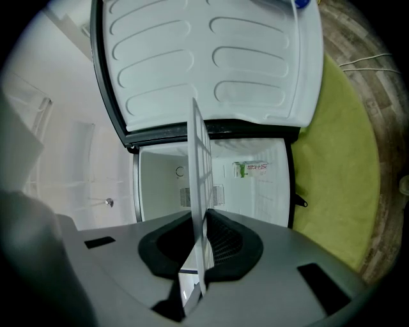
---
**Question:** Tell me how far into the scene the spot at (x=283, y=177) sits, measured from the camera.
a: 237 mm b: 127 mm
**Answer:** a: 237 mm

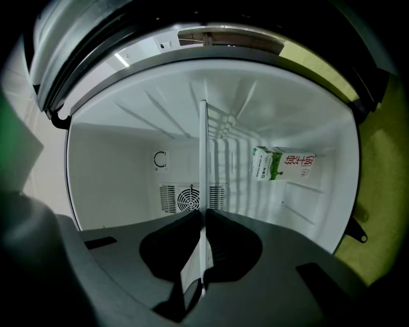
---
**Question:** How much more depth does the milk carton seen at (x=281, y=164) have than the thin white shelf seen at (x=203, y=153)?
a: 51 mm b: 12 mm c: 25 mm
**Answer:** c: 25 mm

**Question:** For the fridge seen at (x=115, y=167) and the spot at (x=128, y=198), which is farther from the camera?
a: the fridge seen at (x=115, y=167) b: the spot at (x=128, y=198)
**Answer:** b: the spot at (x=128, y=198)

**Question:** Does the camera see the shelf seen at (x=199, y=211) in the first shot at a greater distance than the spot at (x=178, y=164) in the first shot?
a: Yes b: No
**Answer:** b: No

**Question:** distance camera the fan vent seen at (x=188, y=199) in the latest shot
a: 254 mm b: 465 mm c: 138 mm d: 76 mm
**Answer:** a: 254 mm

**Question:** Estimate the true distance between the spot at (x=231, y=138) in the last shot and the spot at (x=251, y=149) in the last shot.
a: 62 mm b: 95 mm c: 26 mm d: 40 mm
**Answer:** a: 62 mm

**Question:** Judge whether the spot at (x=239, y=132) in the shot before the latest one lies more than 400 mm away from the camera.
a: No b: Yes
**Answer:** a: No

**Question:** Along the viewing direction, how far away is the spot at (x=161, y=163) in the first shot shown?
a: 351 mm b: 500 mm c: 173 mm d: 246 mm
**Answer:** a: 351 mm

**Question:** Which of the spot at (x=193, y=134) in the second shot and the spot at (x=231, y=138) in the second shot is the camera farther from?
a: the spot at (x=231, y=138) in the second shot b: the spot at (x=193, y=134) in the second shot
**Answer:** a: the spot at (x=231, y=138) in the second shot

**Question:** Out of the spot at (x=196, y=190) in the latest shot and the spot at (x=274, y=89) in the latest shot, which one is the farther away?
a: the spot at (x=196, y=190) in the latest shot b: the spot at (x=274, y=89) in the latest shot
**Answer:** a: the spot at (x=196, y=190) in the latest shot

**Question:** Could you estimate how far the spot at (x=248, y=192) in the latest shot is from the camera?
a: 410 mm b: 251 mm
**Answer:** b: 251 mm

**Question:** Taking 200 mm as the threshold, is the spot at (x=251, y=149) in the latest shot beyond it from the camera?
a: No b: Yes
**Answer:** b: Yes

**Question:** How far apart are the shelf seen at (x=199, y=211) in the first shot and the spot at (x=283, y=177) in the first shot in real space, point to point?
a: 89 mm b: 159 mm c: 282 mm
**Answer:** c: 282 mm

